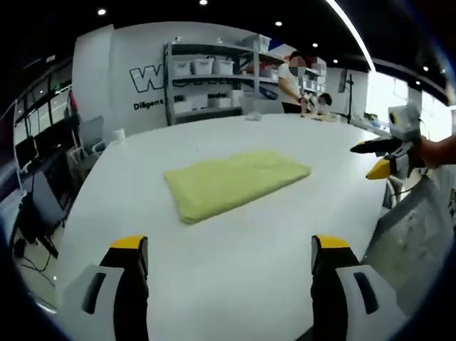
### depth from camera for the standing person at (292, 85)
About 1537 mm

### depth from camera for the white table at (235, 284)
About 157 mm

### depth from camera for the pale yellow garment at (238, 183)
About 356 mm

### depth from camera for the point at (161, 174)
About 411 mm

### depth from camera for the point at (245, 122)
About 1028 mm

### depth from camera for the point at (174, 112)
About 1918 mm

